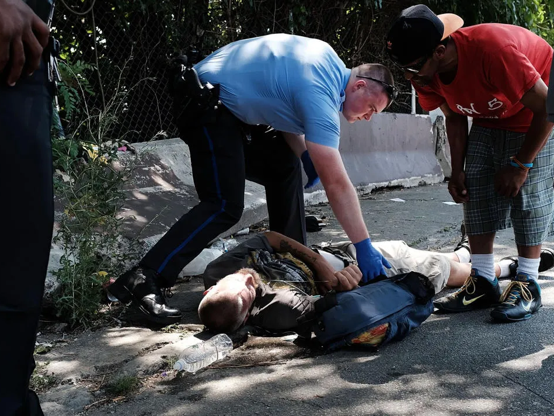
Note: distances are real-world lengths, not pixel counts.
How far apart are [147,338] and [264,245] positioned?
88cm

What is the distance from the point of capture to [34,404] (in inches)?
54.0

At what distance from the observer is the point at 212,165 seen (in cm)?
336

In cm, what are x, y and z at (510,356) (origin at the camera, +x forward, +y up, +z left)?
(257, -60, -95)

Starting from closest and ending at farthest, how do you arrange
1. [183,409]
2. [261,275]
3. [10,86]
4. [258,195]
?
1. [10,86]
2. [183,409]
3. [261,275]
4. [258,195]

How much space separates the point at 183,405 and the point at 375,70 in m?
2.09

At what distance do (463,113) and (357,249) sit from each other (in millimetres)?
893

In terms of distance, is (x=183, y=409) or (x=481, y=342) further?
(x=481, y=342)

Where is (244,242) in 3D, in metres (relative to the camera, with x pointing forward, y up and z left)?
(3.55, -0.19, 0.18)

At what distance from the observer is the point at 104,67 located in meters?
5.56

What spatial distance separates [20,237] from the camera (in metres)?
1.29

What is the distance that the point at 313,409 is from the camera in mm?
2143

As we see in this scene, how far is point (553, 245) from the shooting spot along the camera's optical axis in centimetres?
463

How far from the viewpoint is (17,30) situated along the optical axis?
1.24 metres

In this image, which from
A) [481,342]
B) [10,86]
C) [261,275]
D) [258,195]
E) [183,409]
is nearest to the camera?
[10,86]

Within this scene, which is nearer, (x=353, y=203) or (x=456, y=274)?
(x=353, y=203)

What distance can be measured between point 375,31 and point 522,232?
225 inches

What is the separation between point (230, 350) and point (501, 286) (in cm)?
173

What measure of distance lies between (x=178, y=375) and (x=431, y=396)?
97cm

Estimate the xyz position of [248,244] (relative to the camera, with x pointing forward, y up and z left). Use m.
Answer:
(3.49, -0.20, 0.15)

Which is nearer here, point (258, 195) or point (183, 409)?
point (183, 409)

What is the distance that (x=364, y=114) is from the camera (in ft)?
11.7

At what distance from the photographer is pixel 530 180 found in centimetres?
316
